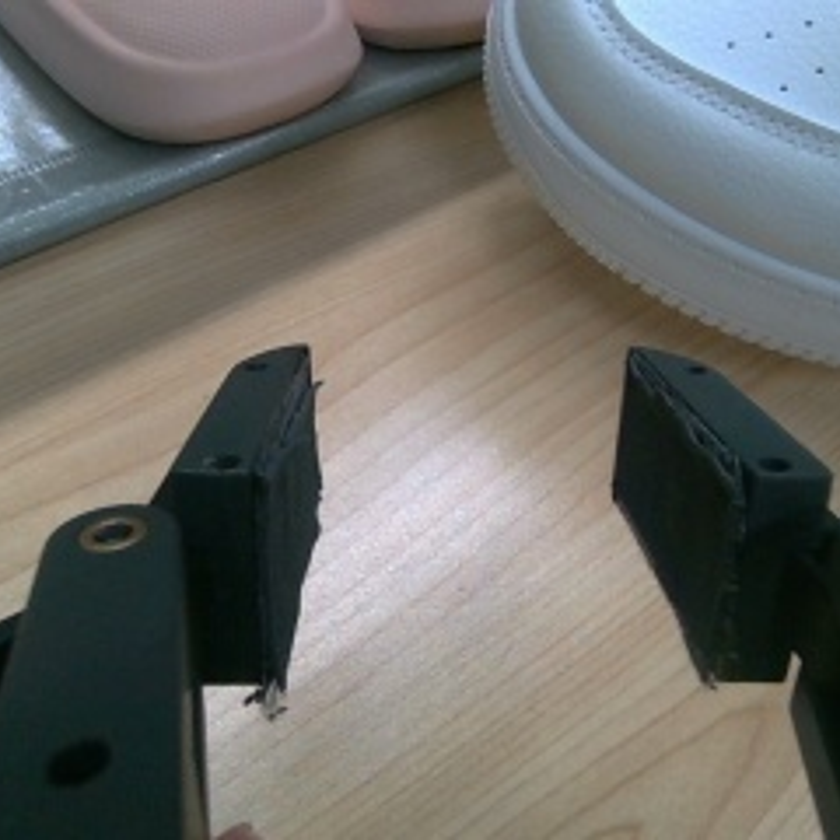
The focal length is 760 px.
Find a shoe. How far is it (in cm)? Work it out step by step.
Location: (190, 71)
Opposite edges: (47, 71), (355, 71)
Size in the image = 355 − 47 = 308 px
Physical size ≈ 8.9 cm
Distance = focal length × physical size / size in the image = 760 × 8.9 / 308 = 22.0 cm
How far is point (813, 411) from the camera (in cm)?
21.2
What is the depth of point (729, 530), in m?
0.081
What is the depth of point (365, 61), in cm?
25.1
